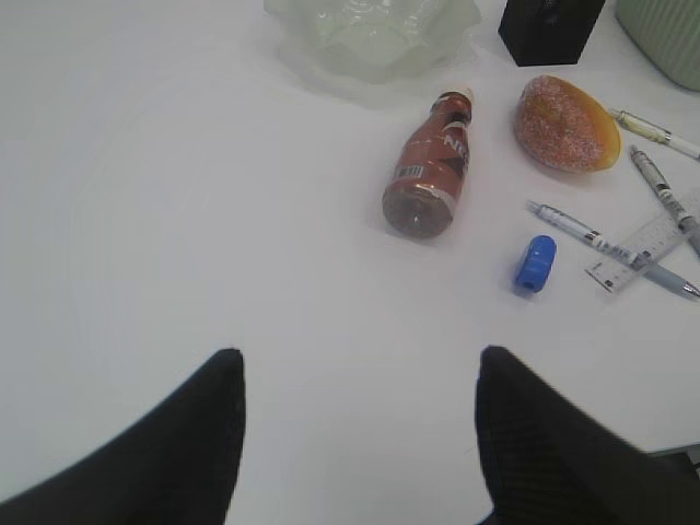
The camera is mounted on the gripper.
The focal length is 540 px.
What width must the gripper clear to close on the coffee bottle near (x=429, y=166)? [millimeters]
Approximately 55 millimeters.

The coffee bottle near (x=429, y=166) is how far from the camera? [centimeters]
Somewhere near 40.9 centimeters.

